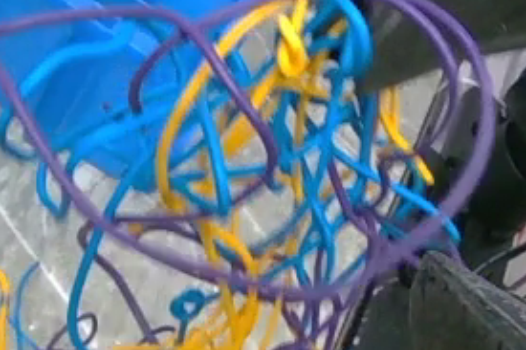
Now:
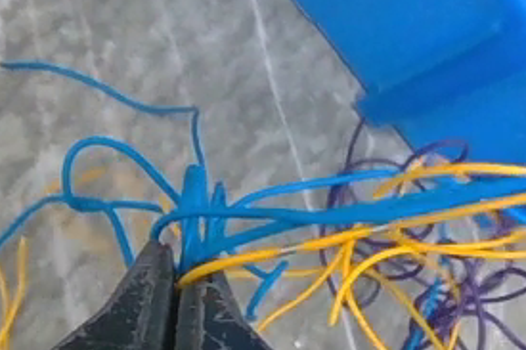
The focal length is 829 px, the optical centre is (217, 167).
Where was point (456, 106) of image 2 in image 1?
[84, 106]
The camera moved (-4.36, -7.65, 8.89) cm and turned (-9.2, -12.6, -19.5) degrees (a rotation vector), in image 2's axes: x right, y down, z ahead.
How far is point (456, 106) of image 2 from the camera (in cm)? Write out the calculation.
Same point in image 1: (84, 106)
Lens distortion: small
Corrected for the turn = (84, 106) rotated by (9.2, 12.6, 19.5) degrees = (315, -39)
Disparity in y = -39 - 106 = -145 px
Pixels from centre = -39 - 167 = -206 px
Depth = (focal length * move down - pixels from centre * move ahead) / disparity = (829 * (-7.65) - (-206) * 8.89) / (-145) = (-6341.85 - (-1831.34)) / (-145) = -4510.51 / (-145) = 31.1 cm
